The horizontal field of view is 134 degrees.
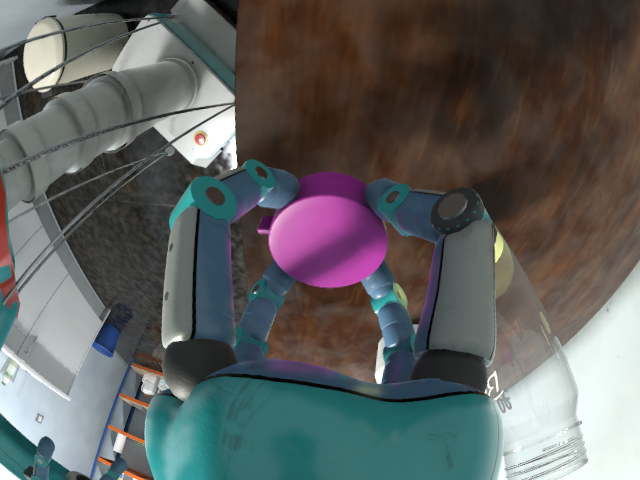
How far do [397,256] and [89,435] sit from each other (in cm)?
376.4

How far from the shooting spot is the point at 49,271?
116.7cm

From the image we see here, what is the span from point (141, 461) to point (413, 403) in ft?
12.414

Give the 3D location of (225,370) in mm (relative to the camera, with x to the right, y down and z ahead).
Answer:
(-13, 18, 34)

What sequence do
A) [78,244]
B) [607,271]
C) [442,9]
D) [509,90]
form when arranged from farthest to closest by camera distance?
[78,244], [607,271], [509,90], [442,9]

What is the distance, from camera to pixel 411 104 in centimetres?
17.7

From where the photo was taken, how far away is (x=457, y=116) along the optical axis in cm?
17.8

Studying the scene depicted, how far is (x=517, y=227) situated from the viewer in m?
0.237

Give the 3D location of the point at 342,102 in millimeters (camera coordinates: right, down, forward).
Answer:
(16, -99, 181)

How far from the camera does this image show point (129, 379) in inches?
106.43

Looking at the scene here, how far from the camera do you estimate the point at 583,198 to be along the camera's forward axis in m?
0.203

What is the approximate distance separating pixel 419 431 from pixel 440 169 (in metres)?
0.215

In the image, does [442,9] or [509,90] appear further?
[509,90]

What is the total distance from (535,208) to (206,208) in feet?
0.970

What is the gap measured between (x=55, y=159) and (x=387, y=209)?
457 mm

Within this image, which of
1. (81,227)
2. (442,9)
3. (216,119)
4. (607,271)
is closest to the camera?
(442,9)

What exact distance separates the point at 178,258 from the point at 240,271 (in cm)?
140.7

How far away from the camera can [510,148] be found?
187mm

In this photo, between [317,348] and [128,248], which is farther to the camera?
[128,248]

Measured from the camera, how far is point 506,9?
11.6 cm

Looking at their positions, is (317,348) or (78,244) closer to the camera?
(317,348)

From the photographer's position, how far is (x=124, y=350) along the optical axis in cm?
244.6

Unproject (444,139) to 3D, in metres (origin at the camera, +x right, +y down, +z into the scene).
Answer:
(0.098, -0.079, 0.191)
